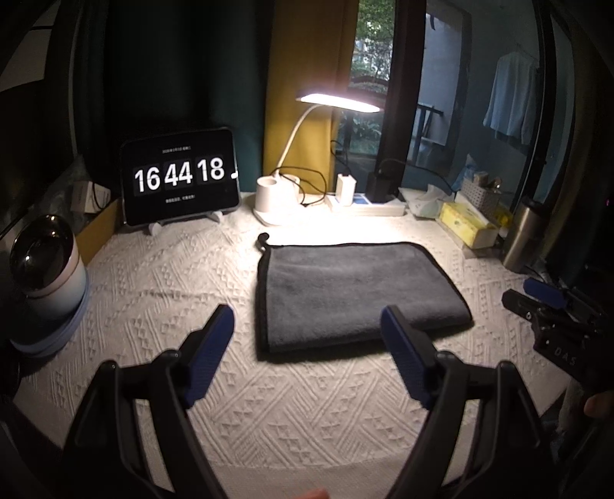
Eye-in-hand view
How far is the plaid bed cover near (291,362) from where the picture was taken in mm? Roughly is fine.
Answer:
Not in the image
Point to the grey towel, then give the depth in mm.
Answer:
(357,291), 311 mm
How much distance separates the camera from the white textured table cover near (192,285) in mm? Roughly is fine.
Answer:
303 mm
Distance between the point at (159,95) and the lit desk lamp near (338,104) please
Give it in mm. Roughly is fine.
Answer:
379 mm
